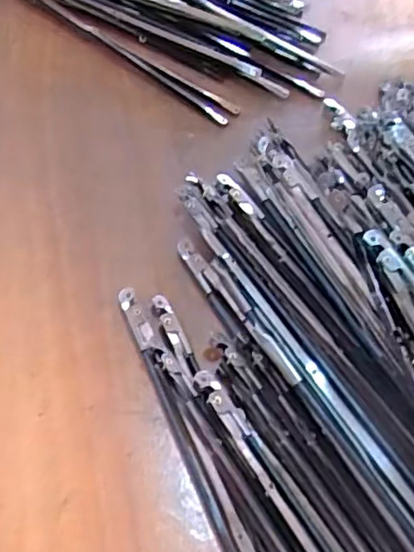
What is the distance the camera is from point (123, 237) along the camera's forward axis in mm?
276

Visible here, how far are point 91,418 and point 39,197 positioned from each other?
10.8cm

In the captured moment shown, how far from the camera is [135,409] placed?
0.232 metres

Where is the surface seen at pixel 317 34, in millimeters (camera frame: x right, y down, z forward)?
(65, -142, 357)

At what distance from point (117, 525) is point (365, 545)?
0.080 m

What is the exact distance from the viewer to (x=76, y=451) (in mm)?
224

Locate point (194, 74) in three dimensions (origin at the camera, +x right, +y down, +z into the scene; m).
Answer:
(-0.007, -0.110, 0.333)

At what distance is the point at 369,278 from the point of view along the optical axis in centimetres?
24.5

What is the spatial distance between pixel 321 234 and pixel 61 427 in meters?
0.125

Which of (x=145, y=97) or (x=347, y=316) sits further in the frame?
(x=145, y=97)

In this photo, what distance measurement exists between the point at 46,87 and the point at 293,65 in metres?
0.134

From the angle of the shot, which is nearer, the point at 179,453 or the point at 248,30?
the point at 179,453

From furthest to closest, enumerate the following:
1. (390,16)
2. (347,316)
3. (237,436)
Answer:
(390,16)
(347,316)
(237,436)

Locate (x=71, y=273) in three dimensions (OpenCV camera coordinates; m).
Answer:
(-0.057, -0.001, 0.263)

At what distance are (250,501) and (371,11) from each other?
1.001ft

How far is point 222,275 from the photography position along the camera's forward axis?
25.6 cm

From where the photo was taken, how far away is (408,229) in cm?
24.3

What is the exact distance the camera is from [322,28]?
36.7 centimetres

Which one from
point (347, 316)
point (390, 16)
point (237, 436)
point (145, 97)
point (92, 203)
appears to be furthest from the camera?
point (390, 16)

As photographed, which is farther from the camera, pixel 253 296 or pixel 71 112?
pixel 71 112

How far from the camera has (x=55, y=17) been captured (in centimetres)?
34.7

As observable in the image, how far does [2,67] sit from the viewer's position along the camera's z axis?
330mm

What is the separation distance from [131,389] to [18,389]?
1.64 inches
